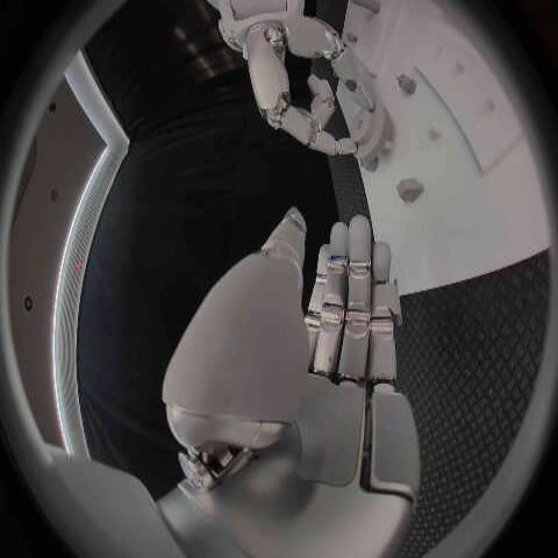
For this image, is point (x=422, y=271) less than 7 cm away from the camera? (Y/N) N
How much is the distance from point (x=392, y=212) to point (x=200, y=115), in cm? Close to 141.5 cm.
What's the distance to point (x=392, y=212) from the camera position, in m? The depth is 0.159 m.
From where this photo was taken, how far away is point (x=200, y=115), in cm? Approximately 86.9 cm.
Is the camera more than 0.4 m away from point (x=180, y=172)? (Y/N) Y
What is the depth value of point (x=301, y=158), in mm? The depth is 756 mm.
